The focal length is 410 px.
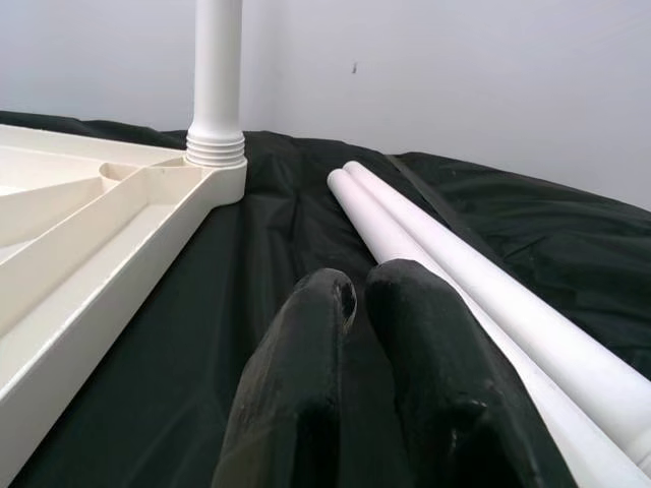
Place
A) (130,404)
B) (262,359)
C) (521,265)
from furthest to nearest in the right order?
(521,265), (130,404), (262,359)

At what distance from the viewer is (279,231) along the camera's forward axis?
287mm

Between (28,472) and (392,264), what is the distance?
0.130 meters

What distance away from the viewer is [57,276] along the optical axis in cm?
21.6

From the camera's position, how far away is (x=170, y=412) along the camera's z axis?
0.482 ft

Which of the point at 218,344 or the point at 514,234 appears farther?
the point at 514,234

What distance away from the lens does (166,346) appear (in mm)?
177

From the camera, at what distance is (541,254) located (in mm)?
301

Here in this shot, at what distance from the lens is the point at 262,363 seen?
0.214ft

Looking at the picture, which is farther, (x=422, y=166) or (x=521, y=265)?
(x=422, y=166)

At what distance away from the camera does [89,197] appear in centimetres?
28.3

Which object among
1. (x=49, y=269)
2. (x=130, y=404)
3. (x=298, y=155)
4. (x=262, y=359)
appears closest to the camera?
(x=262, y=359)

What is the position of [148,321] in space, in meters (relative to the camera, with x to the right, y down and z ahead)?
(-0.083, 0.038, 0.192)

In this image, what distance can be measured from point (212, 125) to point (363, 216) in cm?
13.2

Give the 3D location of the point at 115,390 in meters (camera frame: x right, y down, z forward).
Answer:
(-0.079, 0.057, 0.154)

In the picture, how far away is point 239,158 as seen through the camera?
0.322 metres

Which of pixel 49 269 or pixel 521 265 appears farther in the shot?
pixel 521 265

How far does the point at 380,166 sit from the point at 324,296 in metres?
0.411

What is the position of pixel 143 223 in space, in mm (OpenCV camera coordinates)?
(-130, -13, 293)

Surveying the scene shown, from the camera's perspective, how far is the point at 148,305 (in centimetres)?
20.4

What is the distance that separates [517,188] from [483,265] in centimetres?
23.0

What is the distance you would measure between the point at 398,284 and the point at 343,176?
29.2 centimetres

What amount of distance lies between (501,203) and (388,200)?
0.142 metres
